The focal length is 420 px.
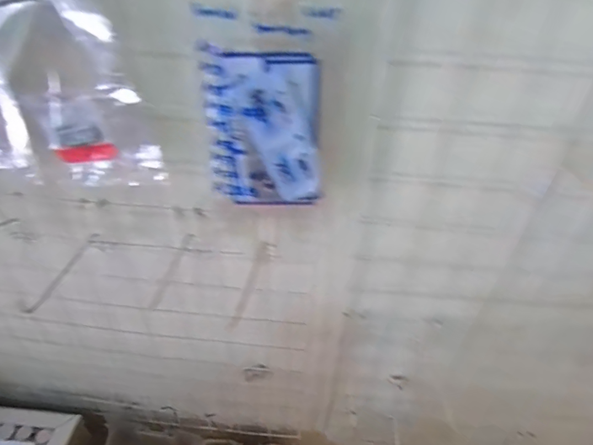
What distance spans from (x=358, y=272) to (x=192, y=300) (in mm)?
229

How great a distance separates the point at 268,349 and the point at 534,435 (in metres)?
0.511

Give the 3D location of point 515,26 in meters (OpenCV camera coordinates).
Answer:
(0.175, -0.155, 0.343)

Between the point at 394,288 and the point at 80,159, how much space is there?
15.13 inches

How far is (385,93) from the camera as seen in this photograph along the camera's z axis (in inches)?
14.65

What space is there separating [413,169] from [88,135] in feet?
1.034

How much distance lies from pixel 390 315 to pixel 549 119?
1.000 ft

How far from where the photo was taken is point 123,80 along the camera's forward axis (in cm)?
37.4

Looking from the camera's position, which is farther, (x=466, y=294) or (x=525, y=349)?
(x=525, y=349)

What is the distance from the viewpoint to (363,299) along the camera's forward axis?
55.0 centimetres

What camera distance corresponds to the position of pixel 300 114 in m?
0.365

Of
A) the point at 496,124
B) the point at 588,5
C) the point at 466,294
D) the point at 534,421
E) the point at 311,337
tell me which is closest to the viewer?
the point at 588,5

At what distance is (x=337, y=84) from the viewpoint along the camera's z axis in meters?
0.355

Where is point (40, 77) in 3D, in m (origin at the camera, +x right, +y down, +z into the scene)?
(-0.217, -0.122, 0.371)

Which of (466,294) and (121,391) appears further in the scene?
(121,391)

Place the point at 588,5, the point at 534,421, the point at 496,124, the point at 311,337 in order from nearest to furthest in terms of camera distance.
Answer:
the point at 588,5, the point at 496,124, the point at 311,337, the point at 534,421

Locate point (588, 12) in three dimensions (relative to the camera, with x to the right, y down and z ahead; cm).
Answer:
(22.2, -15.9, 32.8)

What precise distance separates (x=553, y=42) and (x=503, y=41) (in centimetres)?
3.8

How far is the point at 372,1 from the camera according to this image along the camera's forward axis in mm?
329

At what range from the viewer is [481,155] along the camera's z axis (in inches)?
16.36

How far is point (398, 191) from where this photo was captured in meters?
0.451

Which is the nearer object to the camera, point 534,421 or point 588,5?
point 588,5

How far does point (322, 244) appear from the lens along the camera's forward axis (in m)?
0.496
